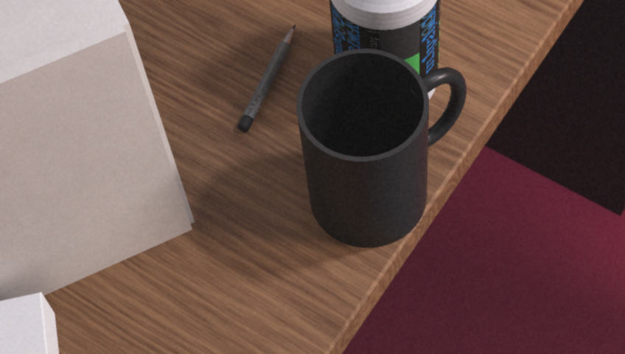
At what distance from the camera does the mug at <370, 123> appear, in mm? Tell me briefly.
Somewhere near 814 mm.

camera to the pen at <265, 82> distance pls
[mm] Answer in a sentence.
The pen at <265, 82> sits about 863 mm away.

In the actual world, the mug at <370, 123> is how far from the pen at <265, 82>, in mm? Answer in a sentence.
I get 89 mm.

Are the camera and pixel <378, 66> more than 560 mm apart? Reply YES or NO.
YES.

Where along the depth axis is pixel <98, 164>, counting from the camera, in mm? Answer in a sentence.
The camera is 714 mm from pixel <98, 164>.

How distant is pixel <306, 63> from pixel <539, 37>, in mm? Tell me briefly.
Best guess: 161 mm.

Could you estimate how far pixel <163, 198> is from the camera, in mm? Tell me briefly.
Roughly 775 mm.

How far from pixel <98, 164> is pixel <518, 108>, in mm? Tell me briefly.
About 1041 mm.

